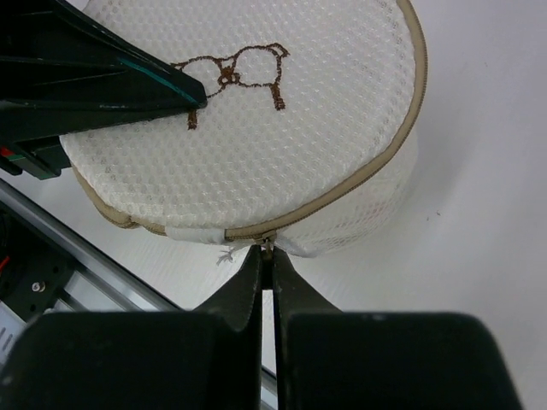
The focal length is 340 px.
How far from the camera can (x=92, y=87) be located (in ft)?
0.454

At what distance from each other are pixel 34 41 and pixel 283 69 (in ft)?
0.349

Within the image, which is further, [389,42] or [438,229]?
[438,229]

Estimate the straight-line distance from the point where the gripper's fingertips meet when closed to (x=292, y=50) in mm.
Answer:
93

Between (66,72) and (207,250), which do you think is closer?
(66,72)

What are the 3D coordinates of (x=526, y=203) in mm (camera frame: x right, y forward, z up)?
(183, 238, 2)

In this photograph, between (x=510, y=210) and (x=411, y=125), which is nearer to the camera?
(x=411, y=125)

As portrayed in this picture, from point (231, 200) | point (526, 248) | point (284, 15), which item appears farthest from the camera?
point (526, 248)

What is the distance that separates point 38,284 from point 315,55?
1.048 feet

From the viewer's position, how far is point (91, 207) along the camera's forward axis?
329mm

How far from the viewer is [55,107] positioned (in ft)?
0.409

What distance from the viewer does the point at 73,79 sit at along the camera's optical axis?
0.455 feet

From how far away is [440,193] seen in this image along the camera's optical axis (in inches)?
9.98

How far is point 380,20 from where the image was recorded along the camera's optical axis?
14.8cm

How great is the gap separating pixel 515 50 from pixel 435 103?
7.3 cm

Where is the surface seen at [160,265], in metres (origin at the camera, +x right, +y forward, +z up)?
(-0.100, 0.298, -0.053)

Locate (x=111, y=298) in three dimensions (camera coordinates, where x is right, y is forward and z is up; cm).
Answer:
(-14.7, 30.3, -8.5)

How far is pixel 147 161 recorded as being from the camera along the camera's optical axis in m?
0.137

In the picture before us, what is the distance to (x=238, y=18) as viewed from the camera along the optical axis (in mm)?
159

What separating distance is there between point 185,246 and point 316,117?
196 mm

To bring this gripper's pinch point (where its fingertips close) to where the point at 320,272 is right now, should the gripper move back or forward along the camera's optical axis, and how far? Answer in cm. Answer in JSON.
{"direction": "forward", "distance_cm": 11.5}

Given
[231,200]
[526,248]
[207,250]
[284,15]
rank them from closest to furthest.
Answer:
[231,200] → [284,15] → [526,248] → [207,250]

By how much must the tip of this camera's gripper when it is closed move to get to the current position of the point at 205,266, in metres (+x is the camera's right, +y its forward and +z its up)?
(-0.055, 0.139, -0.032)

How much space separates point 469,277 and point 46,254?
1.201ft

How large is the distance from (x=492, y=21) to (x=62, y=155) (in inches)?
12.81

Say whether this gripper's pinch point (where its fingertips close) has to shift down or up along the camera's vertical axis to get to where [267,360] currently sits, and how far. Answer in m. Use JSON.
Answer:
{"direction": "down", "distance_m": 0.100}

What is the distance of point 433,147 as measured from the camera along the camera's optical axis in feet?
0.856
